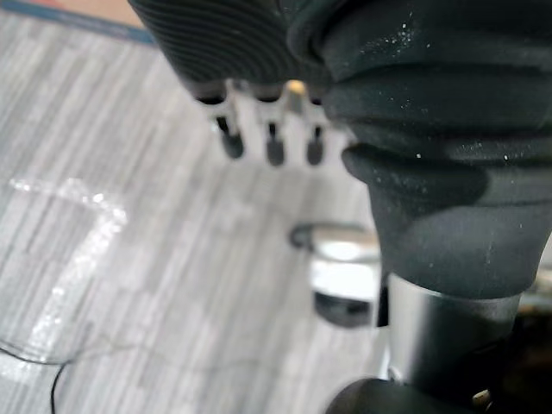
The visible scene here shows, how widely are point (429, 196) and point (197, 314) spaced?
55.8 centimetres

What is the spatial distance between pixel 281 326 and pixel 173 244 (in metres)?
0.292

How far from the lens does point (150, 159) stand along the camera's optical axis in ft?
1.917

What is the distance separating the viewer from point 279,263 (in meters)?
0.576

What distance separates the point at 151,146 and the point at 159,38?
0.586 m

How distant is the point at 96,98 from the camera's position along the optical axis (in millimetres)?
594

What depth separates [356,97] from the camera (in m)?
0.089

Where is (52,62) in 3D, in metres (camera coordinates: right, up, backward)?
(-0.546, 0.356, -0.602)

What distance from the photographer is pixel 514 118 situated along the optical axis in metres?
0.080

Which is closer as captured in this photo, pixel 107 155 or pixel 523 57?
pixel 523 57

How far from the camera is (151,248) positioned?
1.835 feet

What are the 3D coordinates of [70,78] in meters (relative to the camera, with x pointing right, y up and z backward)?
(-0.496, 0.315, -0.598)

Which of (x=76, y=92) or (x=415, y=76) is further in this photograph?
(x=76, y=92)

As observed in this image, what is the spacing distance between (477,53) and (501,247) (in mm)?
75

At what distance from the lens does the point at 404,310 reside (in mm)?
124

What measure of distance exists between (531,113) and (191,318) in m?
0.593

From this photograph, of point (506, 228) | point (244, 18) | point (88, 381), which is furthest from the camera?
point (88, 381)

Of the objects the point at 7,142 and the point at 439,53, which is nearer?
the point at 439,53

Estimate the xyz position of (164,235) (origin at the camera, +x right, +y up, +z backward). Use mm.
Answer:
(-263, -44, -566)

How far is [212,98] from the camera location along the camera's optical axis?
11.1 cm

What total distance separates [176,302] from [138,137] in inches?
14.73

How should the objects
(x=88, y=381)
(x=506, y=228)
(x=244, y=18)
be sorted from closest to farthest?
(x=244, y=18), (x=506, y=228), (x=88, y=381)

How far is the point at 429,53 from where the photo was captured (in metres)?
0.073
